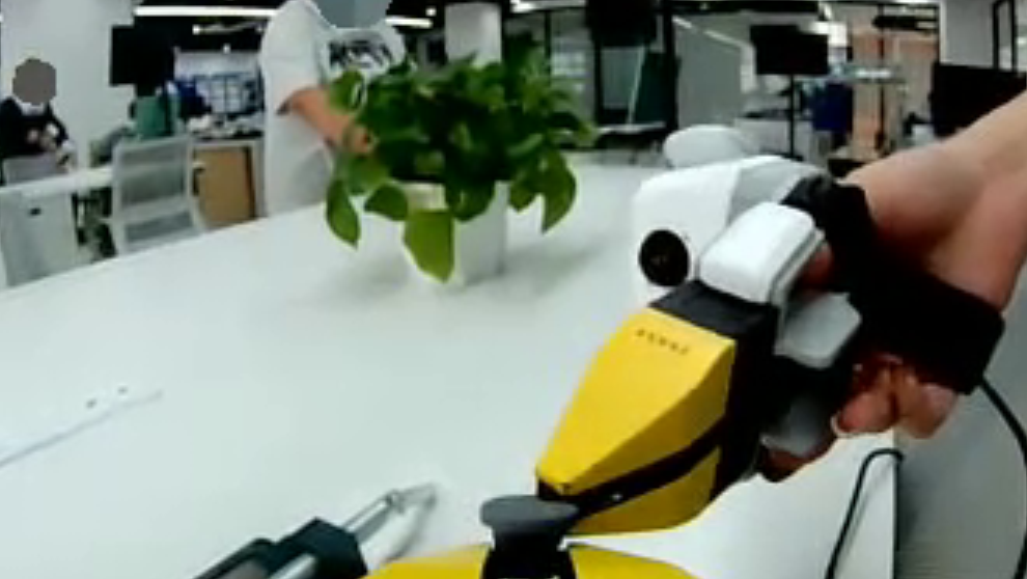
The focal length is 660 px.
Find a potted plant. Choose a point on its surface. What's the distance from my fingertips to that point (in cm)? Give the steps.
Where the fingertips would meet: at (532, 575), depth ≈ 11.6 cm
Potted plant: at (468, 135), depth ≈ 73.7 cm
Ahead = object depth − fingertip depth = 73.7 − 11.6 = 62.1 cm
Right of the fingertips ≈ -5.5 cm
Down from the fingertips ≈ -20.7 cm
Total distance = √(ahead² + right² + down²) = √(62.1² + (-5.5)² + (-20.7)²) = 65.7 cm
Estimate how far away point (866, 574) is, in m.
0.28
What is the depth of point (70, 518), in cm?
33.1
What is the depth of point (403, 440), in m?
0.45
